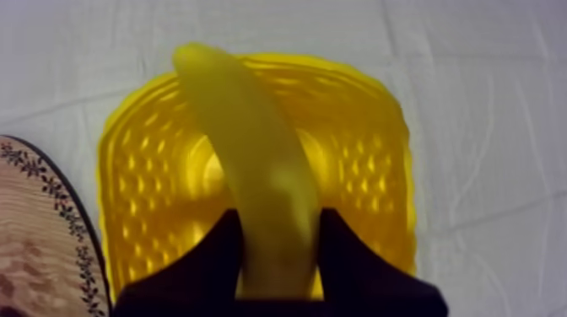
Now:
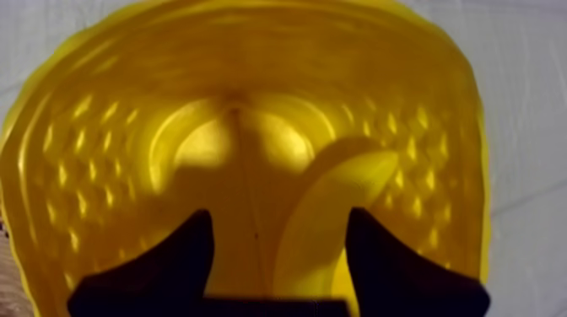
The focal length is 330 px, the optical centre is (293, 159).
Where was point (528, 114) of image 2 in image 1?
[492, 146]
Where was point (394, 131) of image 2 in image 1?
[361, 152]
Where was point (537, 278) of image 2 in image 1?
[505, 290]
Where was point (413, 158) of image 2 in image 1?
[371, 170]
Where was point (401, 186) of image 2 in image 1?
[365, 191]
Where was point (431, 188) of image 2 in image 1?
[382, 190]
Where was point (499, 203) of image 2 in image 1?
[463, 219]
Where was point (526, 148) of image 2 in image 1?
[489, 174]
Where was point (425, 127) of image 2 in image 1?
[379, 148]
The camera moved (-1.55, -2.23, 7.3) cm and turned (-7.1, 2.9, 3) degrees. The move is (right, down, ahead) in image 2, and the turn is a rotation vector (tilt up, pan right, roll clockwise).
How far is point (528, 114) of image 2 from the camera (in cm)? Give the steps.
Same point in image 1: (492, 146)
Lens distortion: too large to triangulate
Depth by eye ≈ 23.5 cm
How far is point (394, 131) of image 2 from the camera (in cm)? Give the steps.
Same point in image 1: (361, 152)
Lens distortion: small
With the camera's turn undone = (361, 152) rotated by (7.1, -2.9, -3) degrees = (343, 108)
Parallax in x = 343 − 394 = -51 px
Pixels from centre = 343 − 293 = 50 px
Depth = (focal length × move right − pixels from centre × move ahead) ÷ parallax = (330 × (-1.55) − 50 × 7.3) ÷ (-51) = (-511.5 − 365) ÷ (-51) = -876.5 ÷ (-51) = 17.2 cm
